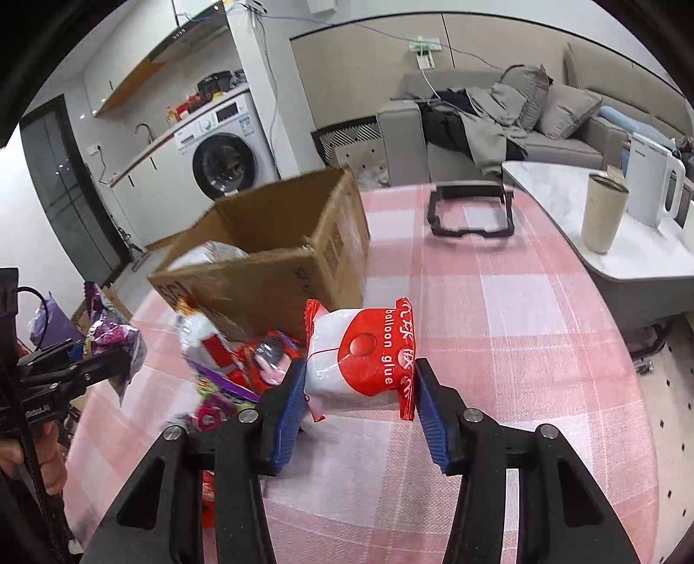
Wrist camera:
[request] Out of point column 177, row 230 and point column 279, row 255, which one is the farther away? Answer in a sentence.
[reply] The more distant is point column 177, row 230.
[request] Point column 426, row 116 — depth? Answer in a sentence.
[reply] That's 109.2 cm.
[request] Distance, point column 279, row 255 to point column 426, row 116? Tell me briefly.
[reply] About 134.7 cm.
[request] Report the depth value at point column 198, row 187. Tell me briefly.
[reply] Depth: 175.9 cm.
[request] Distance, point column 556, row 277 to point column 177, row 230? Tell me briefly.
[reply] Somewhere around 282.3 cm.
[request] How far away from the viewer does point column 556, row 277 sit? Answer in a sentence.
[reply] It's roughly 24.9 cm from the lens.
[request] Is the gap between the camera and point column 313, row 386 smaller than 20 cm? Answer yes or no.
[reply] Yes.
